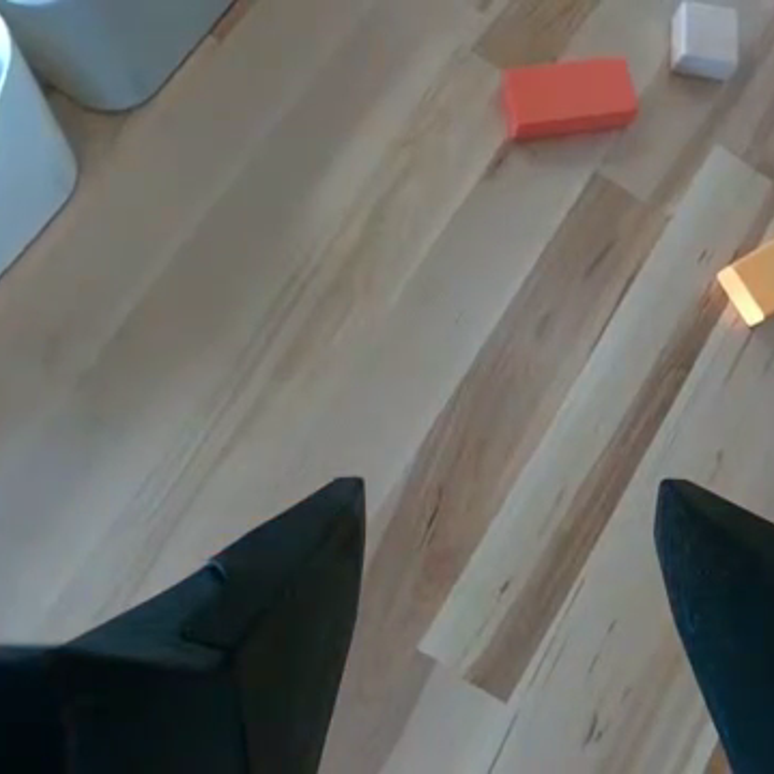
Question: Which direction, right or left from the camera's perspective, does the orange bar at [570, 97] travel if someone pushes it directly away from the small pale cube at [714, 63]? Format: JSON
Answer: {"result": "left"}

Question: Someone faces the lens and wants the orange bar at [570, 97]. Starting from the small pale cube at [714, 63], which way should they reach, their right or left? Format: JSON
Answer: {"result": "right"}

